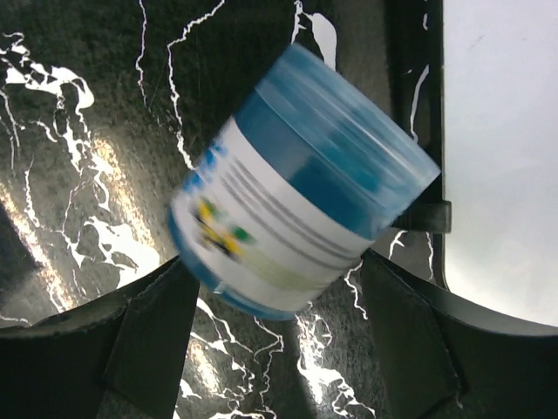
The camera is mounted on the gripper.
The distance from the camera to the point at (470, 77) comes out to eleven centimetres.
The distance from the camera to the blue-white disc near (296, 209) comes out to nine centimetres.
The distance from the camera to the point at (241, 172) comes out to ten centimetres.
